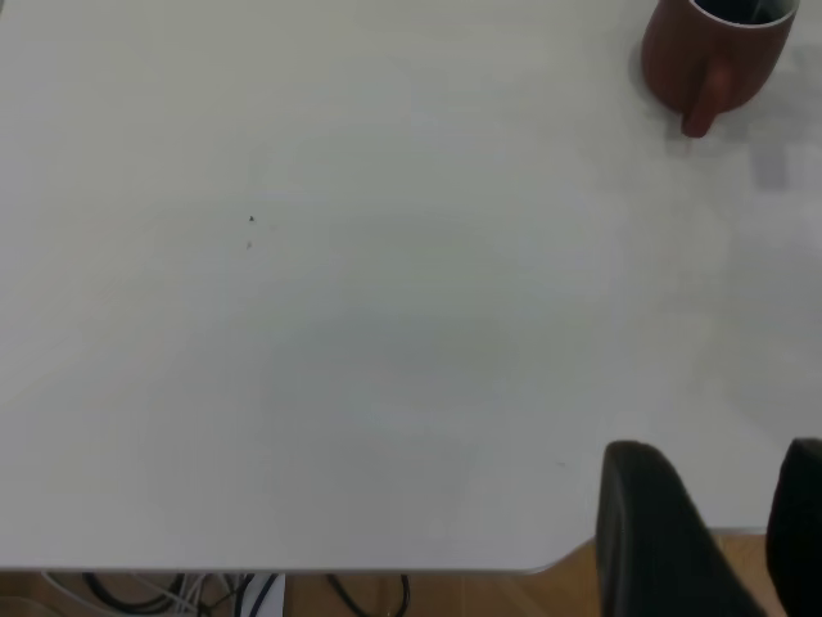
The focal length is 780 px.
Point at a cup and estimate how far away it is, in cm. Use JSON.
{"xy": [712, 52], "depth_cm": 52.1}
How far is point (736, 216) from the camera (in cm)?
54.1
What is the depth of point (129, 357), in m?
0.488
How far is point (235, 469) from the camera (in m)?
0.460
